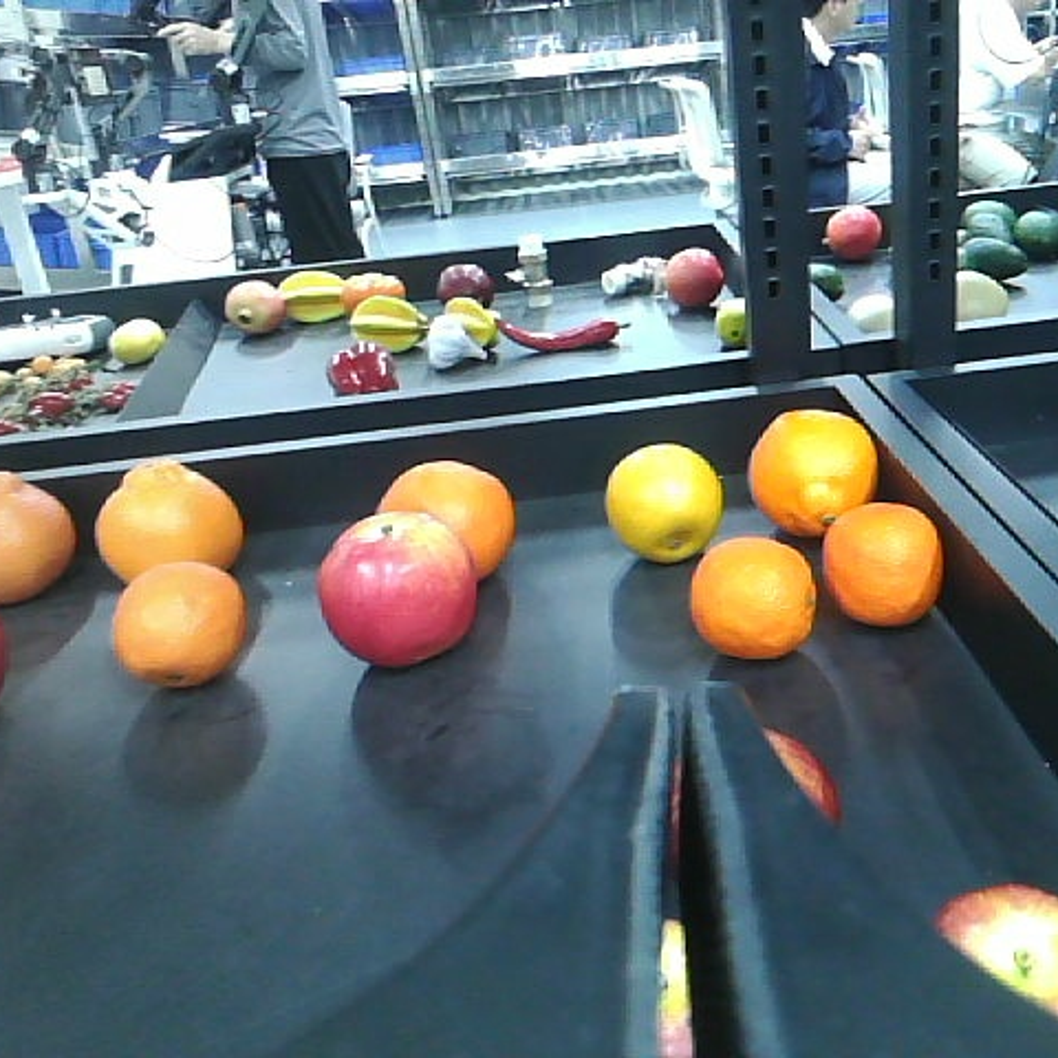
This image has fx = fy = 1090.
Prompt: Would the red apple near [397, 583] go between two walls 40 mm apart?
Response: no

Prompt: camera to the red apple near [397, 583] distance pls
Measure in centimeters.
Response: 65.1 cm.

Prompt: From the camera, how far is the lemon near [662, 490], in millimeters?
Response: I'd estimate 753 mm.

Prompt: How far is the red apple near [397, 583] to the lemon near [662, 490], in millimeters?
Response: approx 195 mm

